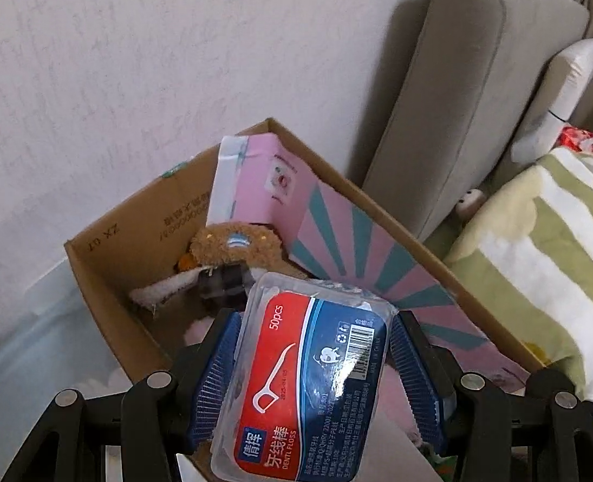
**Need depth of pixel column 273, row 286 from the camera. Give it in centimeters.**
10.6

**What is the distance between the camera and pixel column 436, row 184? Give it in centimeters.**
37.8

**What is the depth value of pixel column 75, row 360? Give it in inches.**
8.3

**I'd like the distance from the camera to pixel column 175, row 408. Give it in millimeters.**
66

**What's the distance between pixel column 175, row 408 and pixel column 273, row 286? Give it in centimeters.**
5.1

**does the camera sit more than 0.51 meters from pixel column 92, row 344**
no

